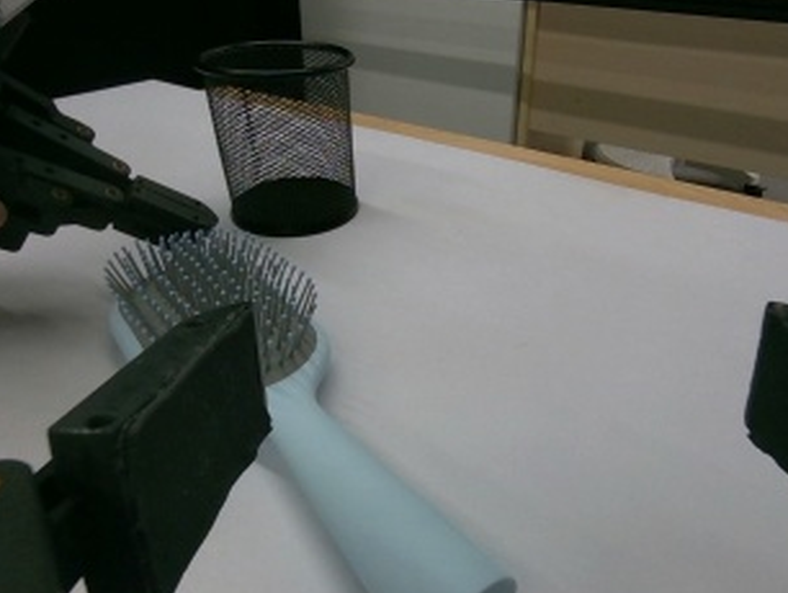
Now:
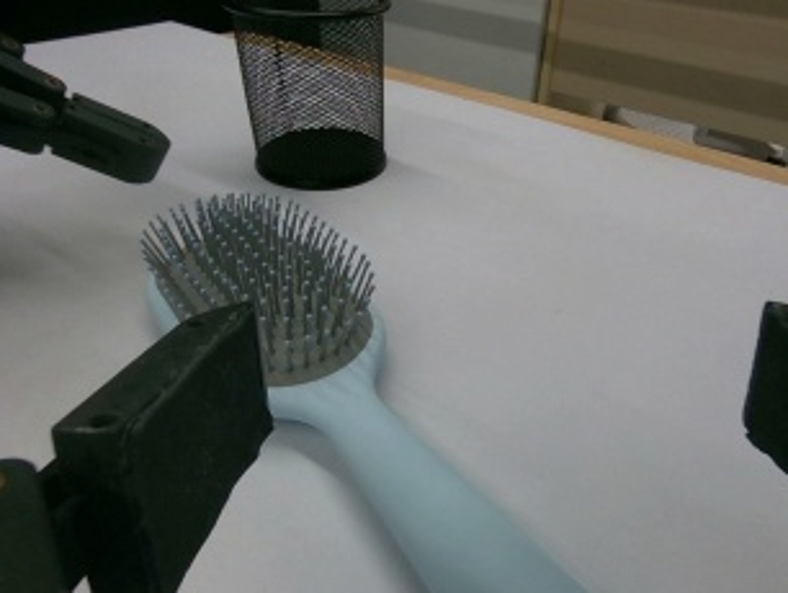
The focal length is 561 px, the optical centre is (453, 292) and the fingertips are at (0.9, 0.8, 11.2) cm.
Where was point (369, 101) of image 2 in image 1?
[338, 151]
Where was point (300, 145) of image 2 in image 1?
[272, 195]
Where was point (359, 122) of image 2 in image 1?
[328, 170]
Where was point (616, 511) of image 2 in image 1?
[589, 532]
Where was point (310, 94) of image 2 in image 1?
[280, 146]
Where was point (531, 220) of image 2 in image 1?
[500, 257]
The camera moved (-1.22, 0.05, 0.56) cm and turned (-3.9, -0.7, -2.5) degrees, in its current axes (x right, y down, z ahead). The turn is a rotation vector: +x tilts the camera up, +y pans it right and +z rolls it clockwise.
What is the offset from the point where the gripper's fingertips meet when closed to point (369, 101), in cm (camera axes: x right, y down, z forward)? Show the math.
Match in image 1: (338, 151)
Lens distortion: small
Corrected for the turn = (338, 151) rotated by (3.9, 0.7, 2.5) degrees = (350, 105)
Parallax in x = 350 - 369 = -19 px
Pixels from centre = 350 - 453 = -103 px
Depth = (focal length · move right - pixels from centre · move ahead) / parallax = (561 · (-1.22) - (-103) · 0.56) / (-19) = (-684.42 - (-57.68)) / (-19) = -626.74 / (-19) = 33.0 cm
Right of the camera = (x - centre x) · depth / focal length = (369 - 453) · 33.0 / 561 = -4.9 cm
Down from the camera = (y - centre y) · depth / focal length = (101 - 292) · 33.0 / 561 = -11.2 cm
Offset = (right, down, depth) - fingertips = (-4.9, -11.2, 33.0) - (0.9, 0.8, 11.2) = (-5.8, -12.0, 21.8) cm
Between the fingers? no
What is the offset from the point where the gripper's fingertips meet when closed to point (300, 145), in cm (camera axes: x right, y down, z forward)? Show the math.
Match in image 1: (272, 195)
Lens distortion: small
Corrected for the turn = (272, 195) rotated by (3.9, 0.7, 2.5) degrees = (282, 148)
Parallax in x = 282 - 300 = -18 px
Pixels from centre = 282 - 453 = -171 px
Depth = (focal length · move right - pixels from centre · move ahead) / parallax = (561 · (-1.22) - (-171) · 0.56) / (-18) = (-684.42 - (-95.76)) / (-18) = -588.66 / (-18) = 32.7 cm
Right of the camera = (x - centre x) · depth / focal length = (300 - 453) · 32.7 / 561 = -8.9 cm
Down from the camera = (y - centre y) · depth / focal length = (145 - 292) · 32.7 / 561 = -8.6 cm
Offset = (right, down, depth) - fingertips = (-8.9, -8.6, 32.7) - (0.9, 0.8, 11.2) = (-9.8, -9.4, 21.5) cm
Between the fingers? no
